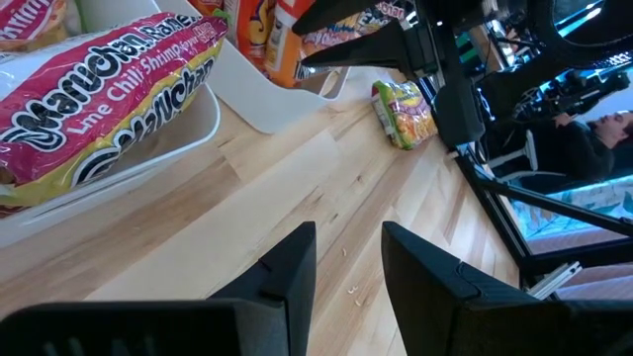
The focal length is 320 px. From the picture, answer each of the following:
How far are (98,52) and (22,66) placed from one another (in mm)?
23

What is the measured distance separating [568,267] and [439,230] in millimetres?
357

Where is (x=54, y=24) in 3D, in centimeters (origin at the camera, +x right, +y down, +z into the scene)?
(-13.4, -8.0, 16.1)

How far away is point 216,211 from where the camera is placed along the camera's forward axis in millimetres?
247

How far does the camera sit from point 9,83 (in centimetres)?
9.5

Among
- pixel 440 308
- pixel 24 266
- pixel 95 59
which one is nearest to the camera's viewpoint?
pixel 440 308

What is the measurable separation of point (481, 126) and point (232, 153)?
7.64 inches

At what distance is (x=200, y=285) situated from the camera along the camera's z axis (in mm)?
219

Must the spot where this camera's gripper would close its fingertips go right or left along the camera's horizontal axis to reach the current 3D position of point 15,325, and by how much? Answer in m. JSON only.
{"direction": "left", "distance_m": 0.044}

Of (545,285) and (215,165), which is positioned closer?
(215,165)

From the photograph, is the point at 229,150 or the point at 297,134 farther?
the point at 297,134

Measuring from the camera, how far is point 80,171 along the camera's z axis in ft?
0.328

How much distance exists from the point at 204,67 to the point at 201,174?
0.365ft

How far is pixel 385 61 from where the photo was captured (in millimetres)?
193

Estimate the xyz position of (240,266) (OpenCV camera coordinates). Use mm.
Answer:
(-60, 65, 245)

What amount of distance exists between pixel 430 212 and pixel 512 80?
27.0 centimetres

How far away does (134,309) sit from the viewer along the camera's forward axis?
0.115 feet

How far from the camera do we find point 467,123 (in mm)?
167

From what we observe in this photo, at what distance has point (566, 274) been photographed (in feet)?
2.100

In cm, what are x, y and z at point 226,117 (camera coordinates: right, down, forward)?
(-8.3, -5.8, 28.6)

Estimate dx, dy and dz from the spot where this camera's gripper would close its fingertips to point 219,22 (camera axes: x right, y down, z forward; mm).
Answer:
(-62, -102, 55)

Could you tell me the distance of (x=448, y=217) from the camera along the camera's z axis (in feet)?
1.788

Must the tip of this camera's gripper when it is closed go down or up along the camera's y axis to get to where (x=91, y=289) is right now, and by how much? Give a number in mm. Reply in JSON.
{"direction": "down", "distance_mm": 41}

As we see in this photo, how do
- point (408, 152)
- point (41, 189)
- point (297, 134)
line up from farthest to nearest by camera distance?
point (408, 152) > point (297, 134) > point (41, 189)

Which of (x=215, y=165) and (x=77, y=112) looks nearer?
(x=77, y=112)

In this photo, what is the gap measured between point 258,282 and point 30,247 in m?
0.171

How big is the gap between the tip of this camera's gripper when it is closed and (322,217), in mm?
220
